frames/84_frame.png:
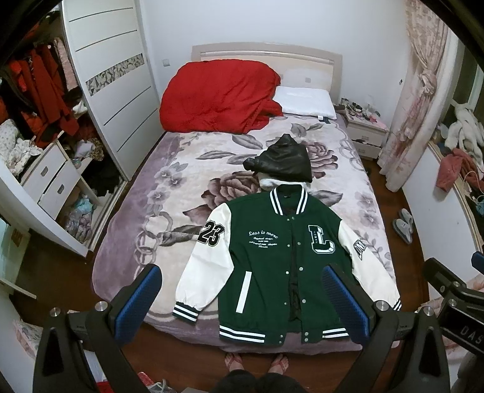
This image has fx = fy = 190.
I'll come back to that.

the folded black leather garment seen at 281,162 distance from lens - 861 millimeters
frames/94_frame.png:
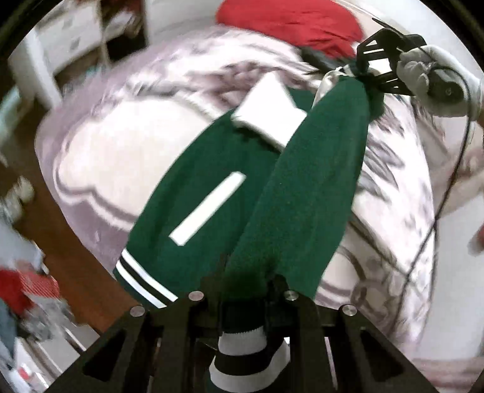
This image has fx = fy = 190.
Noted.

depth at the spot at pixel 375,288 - 321 millimeters
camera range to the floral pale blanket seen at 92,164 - 334 millimeters
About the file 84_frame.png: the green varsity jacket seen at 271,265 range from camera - 670 millimeters
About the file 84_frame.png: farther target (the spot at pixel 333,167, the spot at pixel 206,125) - the spot at pixel 206,125
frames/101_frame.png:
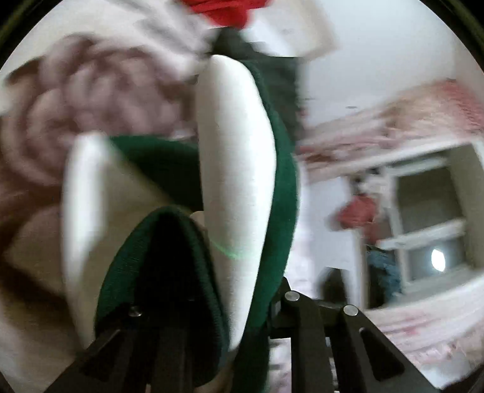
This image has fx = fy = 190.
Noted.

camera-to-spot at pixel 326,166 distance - 1536 millimeters
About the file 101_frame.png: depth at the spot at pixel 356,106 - 1565 millimeters
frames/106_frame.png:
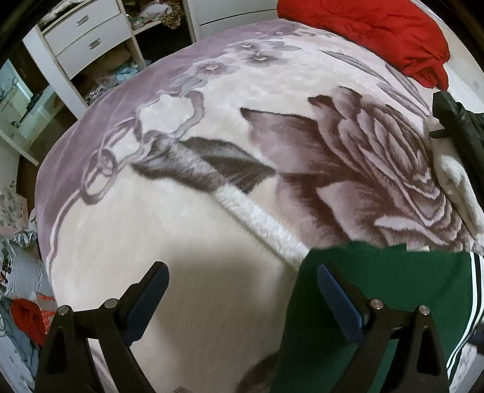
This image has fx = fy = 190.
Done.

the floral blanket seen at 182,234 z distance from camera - 206 millimeters
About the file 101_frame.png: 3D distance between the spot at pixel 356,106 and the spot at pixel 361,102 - 63 millimeters
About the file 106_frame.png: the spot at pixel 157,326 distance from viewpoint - 165 millimeters
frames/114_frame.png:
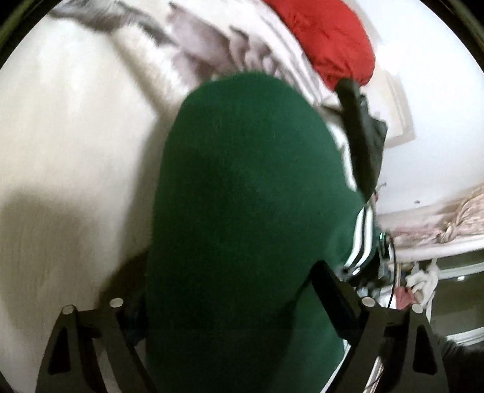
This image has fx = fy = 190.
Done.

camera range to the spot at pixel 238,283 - 78 millimeters
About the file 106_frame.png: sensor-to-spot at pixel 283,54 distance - 385 millimeters
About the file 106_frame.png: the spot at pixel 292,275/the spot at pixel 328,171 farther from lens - the spot at pixel 328,171
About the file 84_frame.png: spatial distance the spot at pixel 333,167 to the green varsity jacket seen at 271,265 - 712 millimeters
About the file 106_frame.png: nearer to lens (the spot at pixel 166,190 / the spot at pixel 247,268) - the spot at pixel 247,268
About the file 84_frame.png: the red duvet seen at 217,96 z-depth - 1251 millimeters
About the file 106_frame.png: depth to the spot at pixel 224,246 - 197 millimeters
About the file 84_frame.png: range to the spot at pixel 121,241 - 790 millimeters
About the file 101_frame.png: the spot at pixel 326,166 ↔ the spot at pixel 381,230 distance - 775 millimeters
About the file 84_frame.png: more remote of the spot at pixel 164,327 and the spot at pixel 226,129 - the spot at pixel 226,129
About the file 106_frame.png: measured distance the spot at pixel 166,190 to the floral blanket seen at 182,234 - 63 millimeters
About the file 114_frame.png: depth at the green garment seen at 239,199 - 84 millimeters
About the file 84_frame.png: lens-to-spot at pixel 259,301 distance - 591 millimeters
